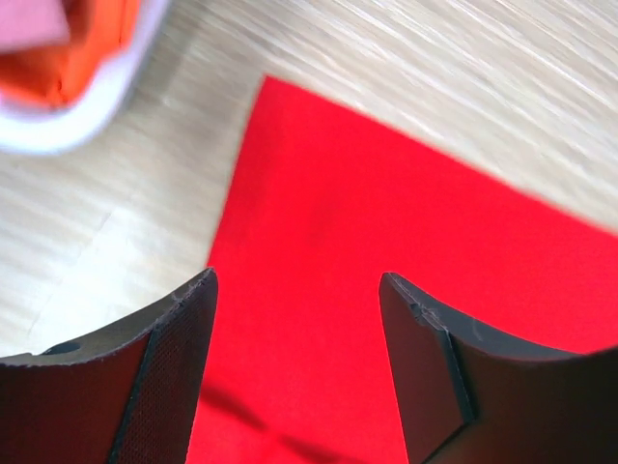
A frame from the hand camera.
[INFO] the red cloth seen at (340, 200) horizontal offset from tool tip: Right: 0.03 m.
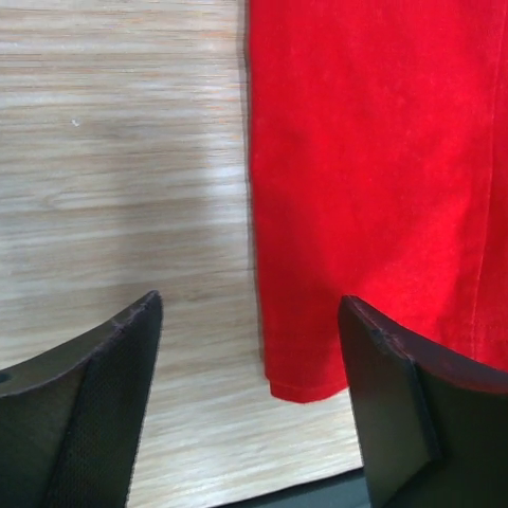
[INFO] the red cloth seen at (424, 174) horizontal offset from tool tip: Right: 0.07 m.
